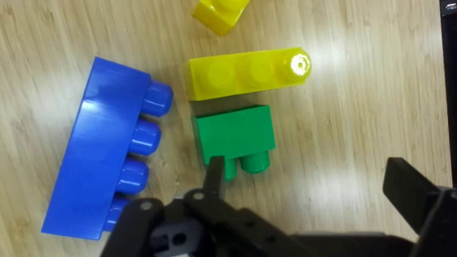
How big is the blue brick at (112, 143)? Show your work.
Real size: about 12.7 cm
Edges: (83, 238), (136, 70)
Size in pixels = sqrt((136 - 83)^2 + (238 - 70)^2) = 176 px
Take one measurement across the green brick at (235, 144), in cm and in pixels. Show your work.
Real size: about 6.3 cm
Edges: (198, 151), (274, 137)
Size in pixels = sqrt((274 - 198)^2 + (151 - 137)^2) = 77 px
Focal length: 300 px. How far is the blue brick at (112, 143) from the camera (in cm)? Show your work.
Depth = focal length * real size / size in pixels = 300 * 12.7 / 176 = 21.6 cm
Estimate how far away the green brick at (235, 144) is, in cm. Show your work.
Depth = focal length * real size / size in pixels = 300 * 6.3 / 77 = 24.5 cm
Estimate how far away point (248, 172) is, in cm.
25.5
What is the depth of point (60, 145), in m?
0.228
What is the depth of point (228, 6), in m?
0.205
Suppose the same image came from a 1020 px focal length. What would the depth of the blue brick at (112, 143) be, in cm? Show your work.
Depth = focal length * real size / size in pixels = 1020 * 12.7 / 176 = 73.6 cm
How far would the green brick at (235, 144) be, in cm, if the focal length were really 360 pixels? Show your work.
Depth = focal length * real size / size in pixels = 360 * 6.3 / 77 = 29.5 cm
